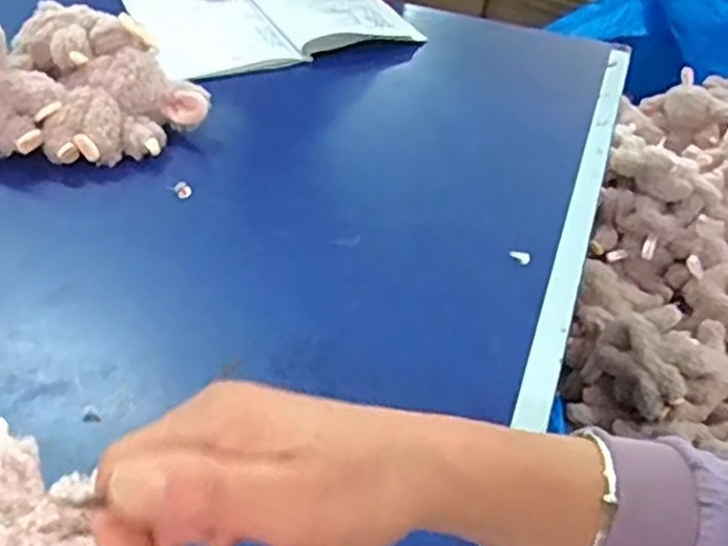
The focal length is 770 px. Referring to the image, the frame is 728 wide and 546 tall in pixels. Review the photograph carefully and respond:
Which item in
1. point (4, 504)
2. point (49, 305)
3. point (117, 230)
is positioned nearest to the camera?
point (4, 504)

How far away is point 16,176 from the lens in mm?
573

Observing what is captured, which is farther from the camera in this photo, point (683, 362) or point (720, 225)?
point (720, 225)

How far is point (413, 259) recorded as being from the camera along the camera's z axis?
0.53 m

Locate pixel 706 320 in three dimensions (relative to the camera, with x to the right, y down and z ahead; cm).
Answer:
(40.9, 5.7, 93.2)

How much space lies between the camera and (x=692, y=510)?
0.32 metres

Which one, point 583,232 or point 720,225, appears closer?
point 583,232

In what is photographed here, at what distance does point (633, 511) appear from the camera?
1.037ft

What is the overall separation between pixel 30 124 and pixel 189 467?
16.39 inches

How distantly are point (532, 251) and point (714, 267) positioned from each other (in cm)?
52.2

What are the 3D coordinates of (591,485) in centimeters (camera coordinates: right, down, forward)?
(9.1, 8.5, 31.3)

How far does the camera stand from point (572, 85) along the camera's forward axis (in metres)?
0.73

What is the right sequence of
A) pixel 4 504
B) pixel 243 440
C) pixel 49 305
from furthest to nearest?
1. pixel 49 305
2. pixel 4 504
3. pixel 243 440

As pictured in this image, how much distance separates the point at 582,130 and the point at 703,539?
0.42 metres

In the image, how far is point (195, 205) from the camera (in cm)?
56.6

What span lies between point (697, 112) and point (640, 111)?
3.04 inches

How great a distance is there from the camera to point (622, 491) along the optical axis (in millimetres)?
318

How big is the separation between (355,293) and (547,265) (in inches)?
5.51

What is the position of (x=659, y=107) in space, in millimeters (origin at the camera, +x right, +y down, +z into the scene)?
(438, -246, 1148)

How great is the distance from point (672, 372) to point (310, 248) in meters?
0.55

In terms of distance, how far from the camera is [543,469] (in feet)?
1.01

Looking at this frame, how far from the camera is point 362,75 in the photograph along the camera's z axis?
0.72 m

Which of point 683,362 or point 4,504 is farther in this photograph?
point 683,362
